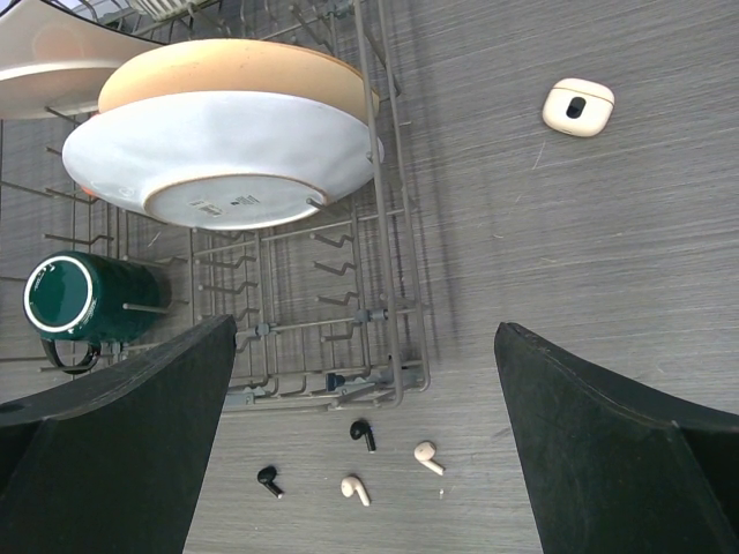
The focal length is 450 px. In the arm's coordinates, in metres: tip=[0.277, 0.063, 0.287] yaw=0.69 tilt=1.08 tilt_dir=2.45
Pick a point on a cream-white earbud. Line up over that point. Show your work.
Cream-white earbud: pixel (424, 450)
Where the gripper would land: (471, 346)
Offset right in the image ≈ -0.042 m
Offset up in the image ≈ -0.091 m
Image right, in the arm's axes = (cos(yaw), sin(yaw)) = (cos(0.69), sin(0.69)) = (0.771, 0.637)
Image up, in the arm's axes = (-sin(yaw), cos(yaw)) = (-0.637, 0.771)
Move = offset right · image right + offset up · image up = -0.042 · (0.771, 0.637) + (-0.091) · (-0.637, 0.771) = (0.026, -0.097) m
Target = tip + move = (0.277, 0.063) + (0.026, -0.097) = (0.303, -0.034) m
Distance to move = √(0.026² + (-0.097)²) = 0.100 m
Already lined up (within 0.02 m)? 0.100 ≥ 0.02, so no
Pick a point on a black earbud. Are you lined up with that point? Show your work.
Black earbud: pixel (360, 429)
Where the gripper would land: (471, 346)
Offset right in the image ≈ -0.102 m
Offset up in the image ≈ -0.077 m
Image right, in the arm's axes = (cos(yaw), sin(yaw)) = (cos(0.69), sin(0.69)) = (0.771, 0.637)
Image up, in the arm's axes = (-sin(yaw), cos(yaw)) = (-0.637, 0.771)
Move = offset right · image right + offset up · image up = -0.102 · (0.771, 0.637) + (-0.077) · (-0.637, 0.771) = (-0.030, -0.124) m
Target = tip + move = (0.277, 0.063) + (-0.030, -0.124) = (0.247, -0.061) m
Distance to move = √((-0.030)² + (-0.124)²) = 0.128 m
Lined up (within 0.02 m)? 0.128 ≥ 0.02, so no
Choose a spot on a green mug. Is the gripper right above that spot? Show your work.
Green mug: pixel (81, 294)
Where the gripper would land: (471, 346)
Offset right in the image ≈ -0.323 m
Offset up in the image ≈ 0.044 m
Image right, in the arm's axes = (cos(yaw), sin(yaw)) = (cos(0.69), sin(0.69)) = (0.771, 0.637)
Image up, in the arm's axes = (-sin(yaw), cos(yaw)) = (-0.637, 0.771)
Move = offset right · image right + offset up · image up = -0.323 · (0.771, 0.637) + 0.044 · (-0.637, 0.771) = (-0.277, -0.172) m
Target = tip + move = (0.277, 0.063) + (-0.277, -0.172) = (0.000, -0.109) m
Distance to move = √((-0.277)² + (-0.172)²) = 0.326 m
Lined up (within 0.02 m)? 0.326 ≥ 0.02, so no
